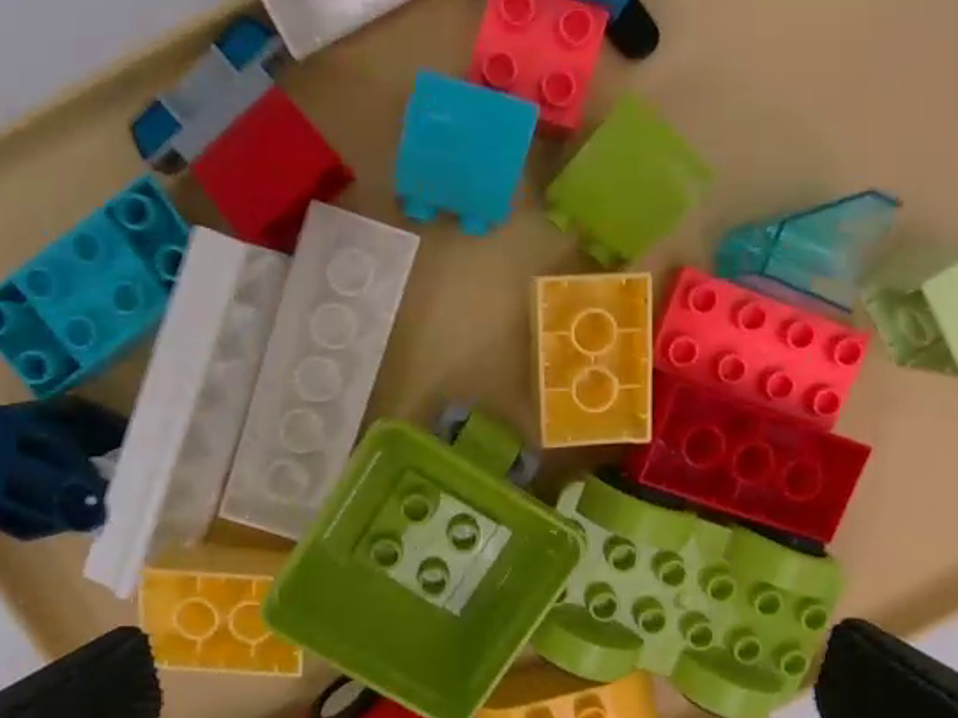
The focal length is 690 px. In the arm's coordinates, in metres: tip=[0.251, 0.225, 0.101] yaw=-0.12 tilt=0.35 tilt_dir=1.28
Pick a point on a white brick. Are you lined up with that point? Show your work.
White brick: pixel (322, 372)
Going straight down, the gripper lands at: (468, 503)
Error right in the picture ≈ -0.042 m
Error up in the picture ≈ 0.034 m
Picture right, in the arm's axes = (cos(yaw), sin(yaw)) = (cos(-0.12), sin(-0.12)) = (0.993, -0.120)
Picture up, in the arm's axes = (-sin(yaw), cos(yaw)) = (0.120, 0.993)
Move = error right × picture right + error up × picture up = -0.042 × (0.993, -0.120) + 0.034 × (0.120, 0.993) = (-0.038, 0.039) m
New position = tip + move = (0.251, 0.225) + (-0.038, 0.039) = (0.213, 0.264) m
Distance to move = √((-0.038)² + 0.039²) = 0.054 m
Lined up (within 0.02 m)? 0.054 ≥ 0.02, so no
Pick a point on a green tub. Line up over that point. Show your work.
Green tub: pixel (350, 600)
Going straight down, the gripper lands at: (468, 503)
Error right in the picture ≈ -0.032 m
Error up in the picture ≈ -0.025 m
Picture right, in the arm's axes = (cos(yaw), sin(yaw)) = (cos(-0.12), sin(-0.12)) = (0.993, -0.120)
Picture up, in the arm's axes = (-sin(yaw), cos(yaw)) = (0.120, 0.993)
Move = error right × picture right + error up × picture up = -0.032 × (0.993, -0.120) + (-0.025) × (0.120, 0.993) = (-0.035, -0.021) m
New position = tip + move = (0.251, 0.225) + (-0.035, -0.021) = (0.216, 0.204) m
Distance to move = √((-0.035)² + (-0.021)²) = 0.041 m
Lined up before moving (within 0.02 m)? 0.041 ≥ 0.02, so no
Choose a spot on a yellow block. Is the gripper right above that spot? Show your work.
Yellow block: pixel (594, 359)
Going straight down, the gripper lands at: (468, 503)
Error right in the picture ≈ 0.036 m
Error up in the picture ≈ 0.038 m
Picture right, in the arm's axes = (cos(yaw), sin(yaw)) = (cos(-0.12), sin(-0.12)) = (0.993, -0.120)
Picture up, in the arm's axes = (-sin(yaw), cos(yaw)) = (0.120, 0.993)
Move = error right × picture right + error up × picture up = 0.036 × (0.993, -0.120) + 0.038 × (0.120, 0.993) = (0.040, 0.033) m
New position = tip + move = (0.251, 0.225) + (0.040, 0.033) = (0.291, 0.258) m
Distance to move = √(0.040² + 0.033²) = 0.052 m
Lined up (within 0.02 m)? 0.052 ≥ 0.02, so no
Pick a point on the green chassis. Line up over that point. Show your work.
Green chassis: pixel (684, 607)
Going straight down, the gripper lands at: (468, 503)
Error right in the picture ≈ 0.065 m
Error up in the picture ≈ -0.037 m
Picture right, in the arm's axes = (cos(yaw), sin(yaw)) = (cos(-0.12), sin(-0.12)) = (0.993, -0.120)
Picture up, in the arm's axes = (-sin(yaw), cos(yaw)) = (0.120, 0.993)
Move = error right × picture right + error up × picture up = 0.065 × (0.993, -0.120) + (-0.037) × (0.120, 0.993) = (0.060, -0.045) m
New position = tip + move = (0.251, 0.225) + (0.060, -0.045) = (0.311, 0.180) m
Distance to move = √(0.060² + (-0.045)²) = 0.075 m
Lined up before moving (within 0.02 m)? 0.075 ≥ 0.02, so no
